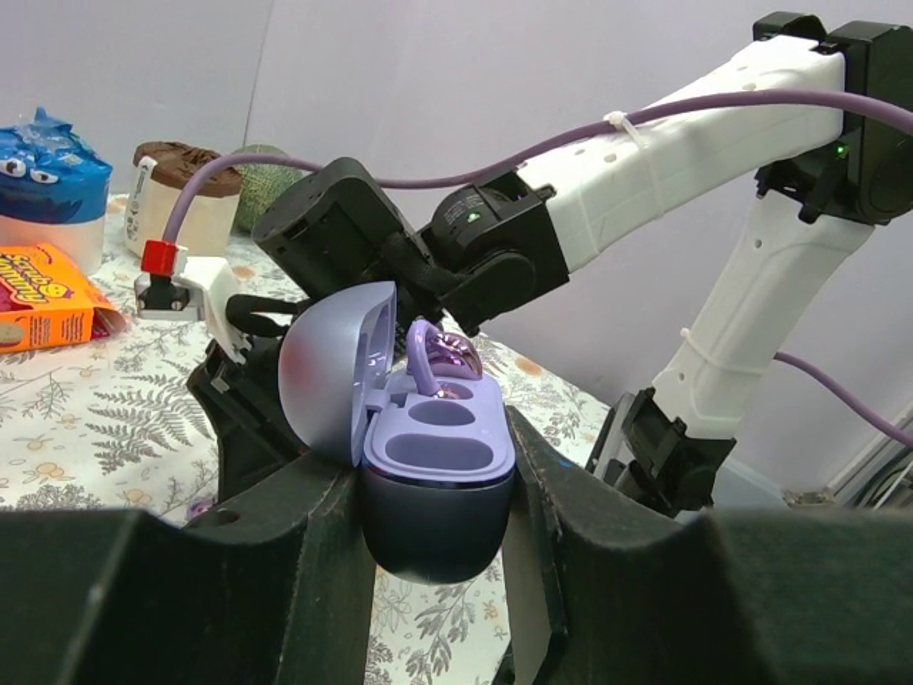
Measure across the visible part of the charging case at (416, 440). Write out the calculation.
True span: about 5.4 cm
Endpoints: (325, 297), (491, 558)
Span in the image = sqrt((491 - 325)^2 + (558 - 297)^2) = 309 px
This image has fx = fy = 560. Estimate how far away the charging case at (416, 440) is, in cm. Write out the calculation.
Depth = focal length * true span / span in the image = 560 * 5.4 / 309 = 9.8 cm
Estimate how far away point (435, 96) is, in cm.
78.8
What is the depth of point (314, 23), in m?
0.83
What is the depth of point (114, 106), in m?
0.72
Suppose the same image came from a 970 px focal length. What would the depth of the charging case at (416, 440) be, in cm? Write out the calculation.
Depth = focal length * true span / span in the image = 970 * 5.4 / 309 = 17.0 cm
